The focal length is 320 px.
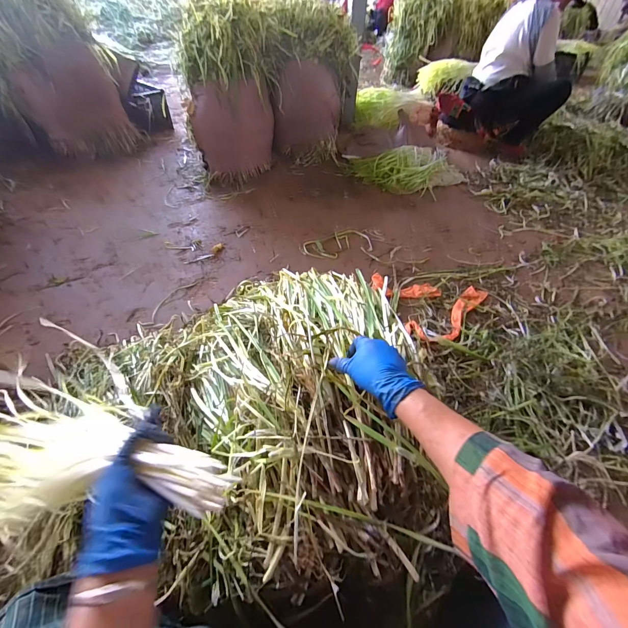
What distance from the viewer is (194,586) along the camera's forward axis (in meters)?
0.463

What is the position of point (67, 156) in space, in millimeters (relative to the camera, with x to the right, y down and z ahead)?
(-1456, -927, 1905)

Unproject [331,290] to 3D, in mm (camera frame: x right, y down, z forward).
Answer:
(37, -49, 676)

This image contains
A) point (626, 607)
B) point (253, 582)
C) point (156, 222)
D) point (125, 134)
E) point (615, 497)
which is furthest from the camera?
point (125, 134)

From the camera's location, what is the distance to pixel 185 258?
1.320 meters

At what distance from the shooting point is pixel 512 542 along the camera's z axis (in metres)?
0.238

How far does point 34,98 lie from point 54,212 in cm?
69.5

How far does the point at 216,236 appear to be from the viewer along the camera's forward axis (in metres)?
1.433

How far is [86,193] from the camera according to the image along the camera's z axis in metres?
1.643

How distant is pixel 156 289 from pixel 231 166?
872 millimetres

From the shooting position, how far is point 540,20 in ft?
5.558

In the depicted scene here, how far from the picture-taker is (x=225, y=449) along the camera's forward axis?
1.780 feet

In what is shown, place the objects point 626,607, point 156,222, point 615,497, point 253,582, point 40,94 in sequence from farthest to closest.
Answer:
point 40,94 > point 156,222 > point 615,497 > point 253,582 > point 626,607

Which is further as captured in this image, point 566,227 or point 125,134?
point 125,134

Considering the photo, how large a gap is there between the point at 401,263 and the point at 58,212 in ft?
5.221

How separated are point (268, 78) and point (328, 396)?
1636 millimetres

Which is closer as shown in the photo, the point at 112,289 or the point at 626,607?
the point at 626,607

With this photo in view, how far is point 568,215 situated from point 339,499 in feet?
6.319

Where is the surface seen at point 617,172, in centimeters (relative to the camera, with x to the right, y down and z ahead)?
(186.3, -87.3, 198.6)

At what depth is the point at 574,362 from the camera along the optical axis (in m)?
1.001

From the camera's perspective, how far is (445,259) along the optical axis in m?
1.383

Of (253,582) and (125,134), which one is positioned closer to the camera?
(253,582)

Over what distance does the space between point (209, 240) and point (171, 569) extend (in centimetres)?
119.1
